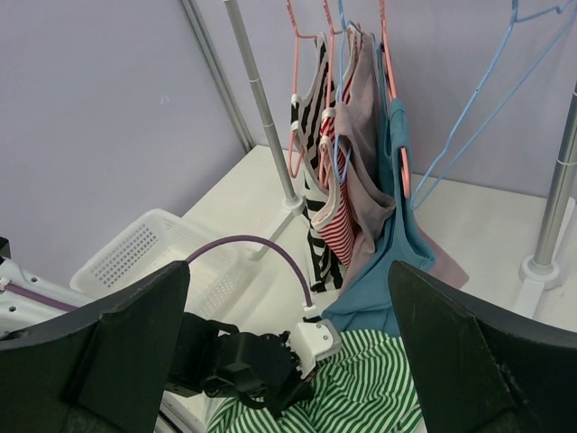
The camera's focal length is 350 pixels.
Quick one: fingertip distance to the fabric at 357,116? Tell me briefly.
15.5 in away.
